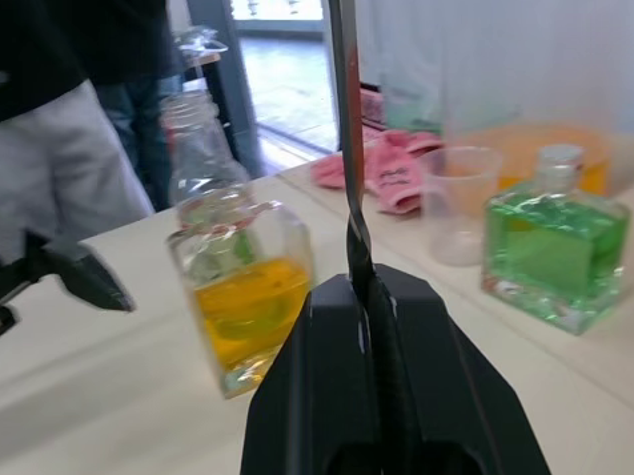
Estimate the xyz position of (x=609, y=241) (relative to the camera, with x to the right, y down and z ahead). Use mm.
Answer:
(203, 3, 368)

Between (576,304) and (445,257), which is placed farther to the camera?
(445,257)

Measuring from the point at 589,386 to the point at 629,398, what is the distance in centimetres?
2.3

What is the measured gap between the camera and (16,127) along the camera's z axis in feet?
2.96

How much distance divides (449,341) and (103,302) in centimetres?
21.0

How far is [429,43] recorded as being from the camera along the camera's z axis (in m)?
0.57

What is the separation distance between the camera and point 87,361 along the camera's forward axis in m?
0.43

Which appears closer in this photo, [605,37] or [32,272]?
[32,272]

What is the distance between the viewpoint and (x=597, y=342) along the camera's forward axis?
0.37m

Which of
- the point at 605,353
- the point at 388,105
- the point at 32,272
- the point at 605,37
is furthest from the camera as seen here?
the point at 388,105

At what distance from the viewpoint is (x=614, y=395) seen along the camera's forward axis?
331 mm

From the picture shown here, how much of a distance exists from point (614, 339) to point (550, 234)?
3.46 inches

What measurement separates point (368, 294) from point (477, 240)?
406mm

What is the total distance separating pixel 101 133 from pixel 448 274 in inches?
30.21

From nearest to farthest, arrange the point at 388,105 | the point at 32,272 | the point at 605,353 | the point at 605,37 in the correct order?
the point at 32,272 → the point at 605,353 → the point at 605,37 → the point at 388,105

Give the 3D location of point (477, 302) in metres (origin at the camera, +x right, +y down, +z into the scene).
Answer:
(0.132, 0.054, 0.434)

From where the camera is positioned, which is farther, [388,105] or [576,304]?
[388,105]

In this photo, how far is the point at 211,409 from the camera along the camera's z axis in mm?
368

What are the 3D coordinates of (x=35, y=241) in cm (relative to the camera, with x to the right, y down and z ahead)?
(-13.8, 0.2, 25.4)

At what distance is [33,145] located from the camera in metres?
0.92

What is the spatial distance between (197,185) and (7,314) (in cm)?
17.2

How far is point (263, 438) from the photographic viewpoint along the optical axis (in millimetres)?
62

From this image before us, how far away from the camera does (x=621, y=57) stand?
18.74 inches
